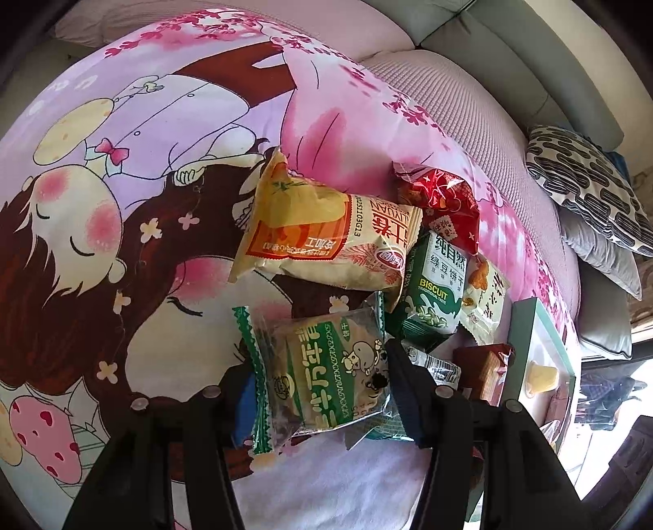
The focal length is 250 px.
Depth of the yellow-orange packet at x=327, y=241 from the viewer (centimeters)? Approximately 10.4 centimeters
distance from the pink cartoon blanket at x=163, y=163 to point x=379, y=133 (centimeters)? Approximately 16.7 centimeters
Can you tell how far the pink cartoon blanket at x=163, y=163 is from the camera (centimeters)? Approximately 10.6 centimeters
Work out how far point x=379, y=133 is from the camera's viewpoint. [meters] Approximately 0.183 meters
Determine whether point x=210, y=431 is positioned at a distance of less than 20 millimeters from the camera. No
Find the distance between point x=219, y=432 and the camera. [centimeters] Approximately 6.0 centimeters
